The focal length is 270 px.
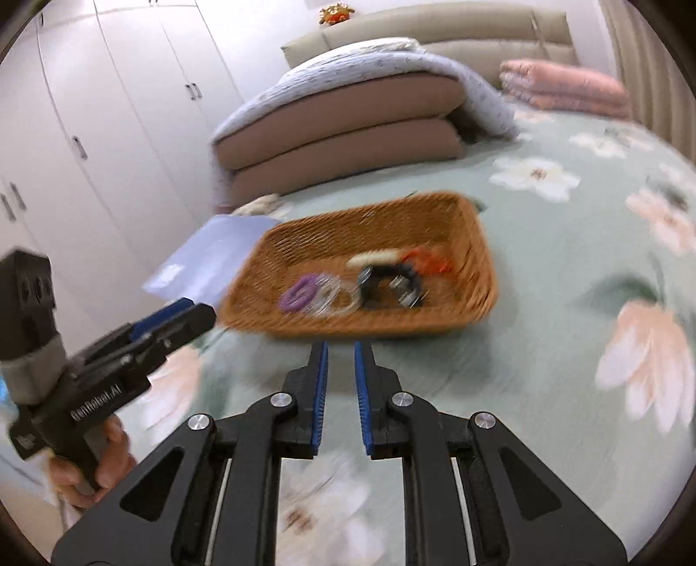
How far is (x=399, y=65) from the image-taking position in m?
0.438

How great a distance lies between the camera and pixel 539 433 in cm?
14.2

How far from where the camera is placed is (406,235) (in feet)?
1.128

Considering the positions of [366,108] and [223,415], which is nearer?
[223,415]

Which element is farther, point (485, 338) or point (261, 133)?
point (261, 133)

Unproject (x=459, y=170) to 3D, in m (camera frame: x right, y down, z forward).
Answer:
(0.248, -0.224, 0.486)

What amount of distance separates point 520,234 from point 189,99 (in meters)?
1.811

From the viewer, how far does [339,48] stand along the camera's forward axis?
910 millimetres

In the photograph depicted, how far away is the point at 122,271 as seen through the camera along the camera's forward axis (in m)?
0.895

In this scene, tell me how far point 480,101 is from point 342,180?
1.320 feet

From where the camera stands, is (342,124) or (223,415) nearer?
(223,415)

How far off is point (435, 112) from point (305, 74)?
31.5 cm

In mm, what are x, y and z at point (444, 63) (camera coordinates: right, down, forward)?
(233, -475, 416)

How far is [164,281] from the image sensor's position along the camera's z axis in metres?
0.422

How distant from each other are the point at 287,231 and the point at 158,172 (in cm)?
118.7

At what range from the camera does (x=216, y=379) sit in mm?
300

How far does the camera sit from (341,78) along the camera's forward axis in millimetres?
476
